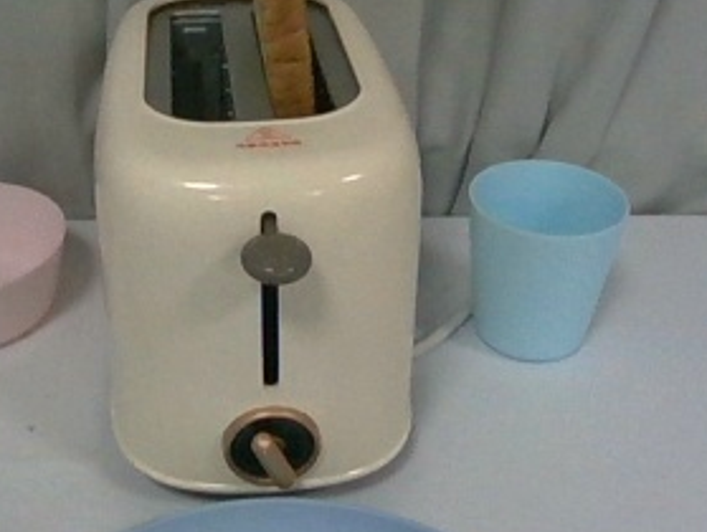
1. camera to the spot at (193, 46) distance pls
Roughly 17.8 in from the viewpoint.
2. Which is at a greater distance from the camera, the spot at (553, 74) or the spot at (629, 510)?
It would be the spot at (553, 74).
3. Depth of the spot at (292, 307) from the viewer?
14.5 in from the camera.
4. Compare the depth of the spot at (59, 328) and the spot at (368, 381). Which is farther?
That's the spot at (59, 328).
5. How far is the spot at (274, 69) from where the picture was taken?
The spot at (274, 69) sits about 15.7 in away.
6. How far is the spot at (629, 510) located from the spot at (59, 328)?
Somewhere around 11.1 in.
